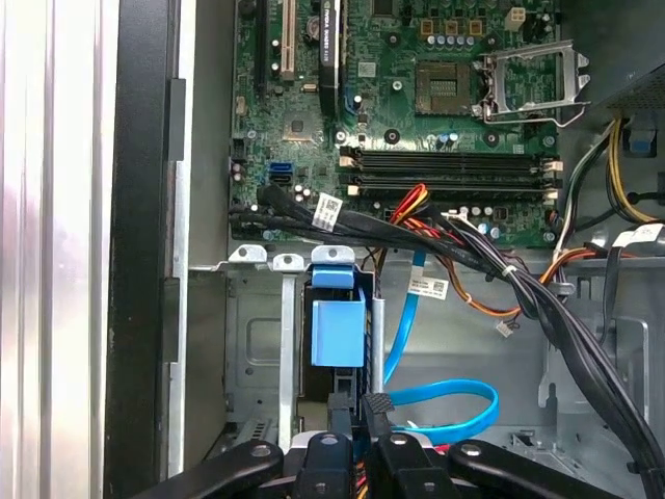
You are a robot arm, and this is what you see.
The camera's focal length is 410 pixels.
- further back: the disk at [338, 331] or the spot at [613, 239]: the spot at [613, 239]
- range to the spot at [382, 472]: 106 millimetres
- farther from camera (the spot at [530, 480] vs the spot at [393, 259]): the spot at [393, 259]
- range to the spot at [267, 371]: 318 millimetres
- the spot at [498, 86]/the spot at [494, 406] closer to camera: the spot at [494, 406]
